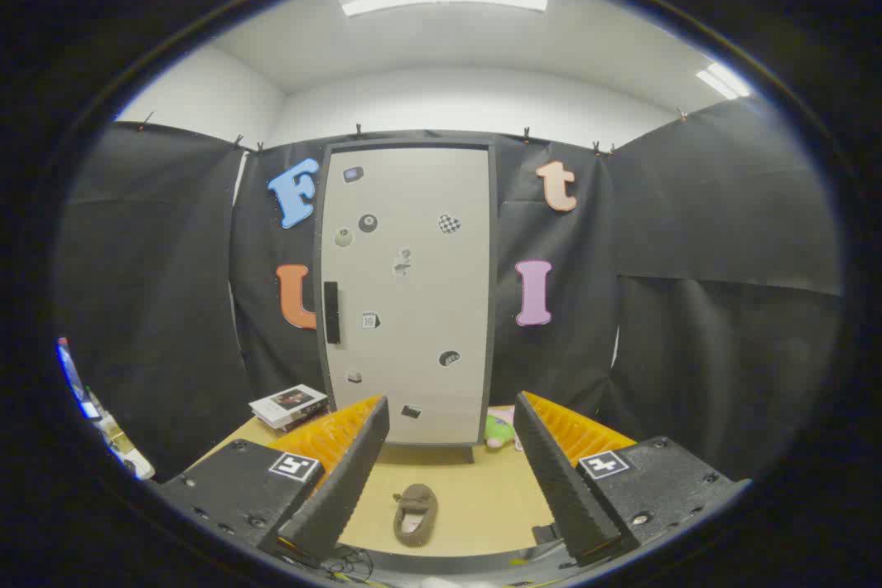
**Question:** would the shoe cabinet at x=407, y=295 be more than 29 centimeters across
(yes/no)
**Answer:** Yes.

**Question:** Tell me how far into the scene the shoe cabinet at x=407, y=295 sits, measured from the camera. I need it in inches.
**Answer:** ~21.0 inches.

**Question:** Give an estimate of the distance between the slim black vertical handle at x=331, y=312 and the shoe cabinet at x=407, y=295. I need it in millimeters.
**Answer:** ~167 millimeters.

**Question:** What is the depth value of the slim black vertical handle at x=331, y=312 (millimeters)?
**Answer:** ~526 millimeters.

